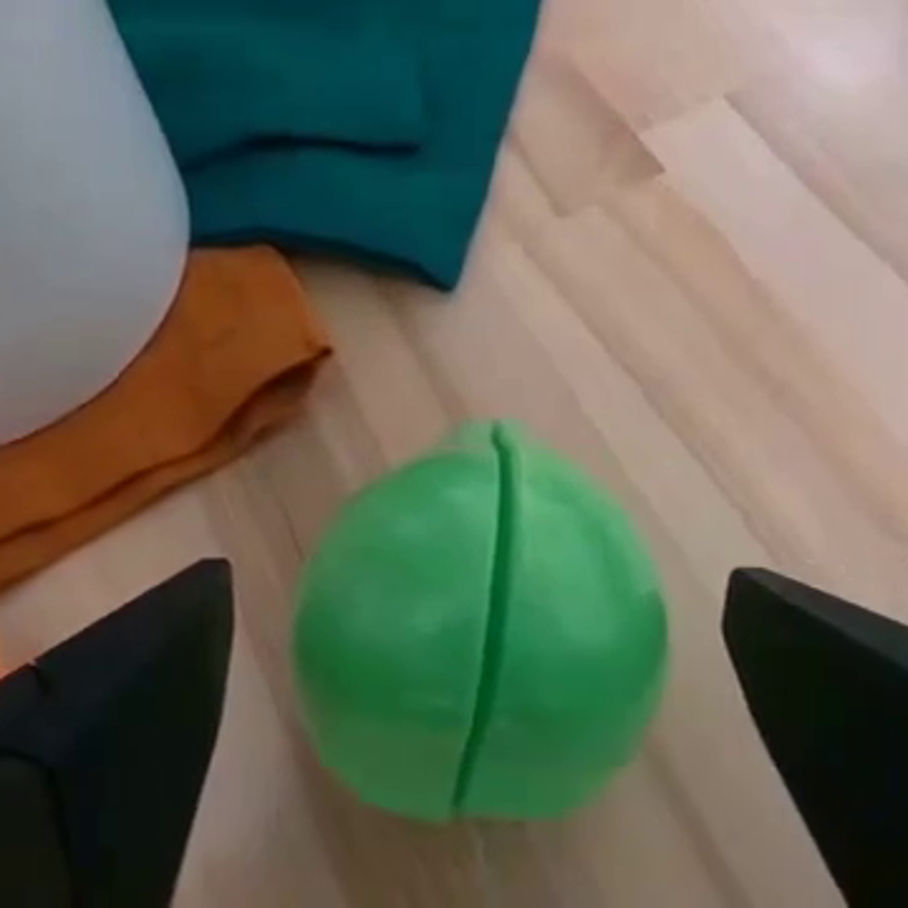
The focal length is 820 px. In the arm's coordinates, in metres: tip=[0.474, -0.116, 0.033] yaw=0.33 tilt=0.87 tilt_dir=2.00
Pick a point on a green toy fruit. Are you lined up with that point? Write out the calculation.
Green toy fruit: at (475, 659)
Going straight down, the gripper lands at: (472, 598)
Error right in the image: about 0.001 m
Error up in the image: about -0.013 m
Image right, in the arm's axes = (cos(yaw), sin(yaw)) = (cos(0.33), sin(0.33)) = (0.946, 0.324)
Image up, in the arm's axes = (-sin(yaw), cos(yaw)) = (-0.324, 0.946)
Move = error right * image right + error up * image up = 0.001 * (0.946, 0.324) + (-0.013) * (-0.324, 0.946) = (0.005, -0.012) m
Goal = tip + move = (0.474, -0.116) + (0.005, -0.012) = (0.479, -0.128) m
Distance to move = sqrt(0.005^2 + (-0.012)^2) = 0.013 m
Lined up (within 0.02 m)? 0.013 < 0.02, so yes
